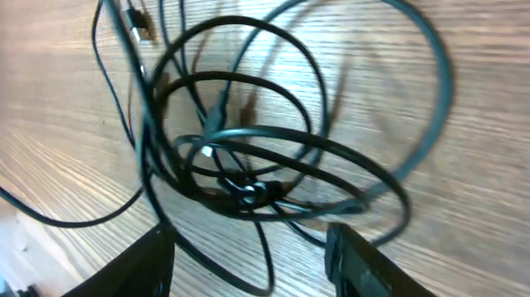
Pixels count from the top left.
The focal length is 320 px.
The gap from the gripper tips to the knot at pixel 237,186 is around 102 millimetres.
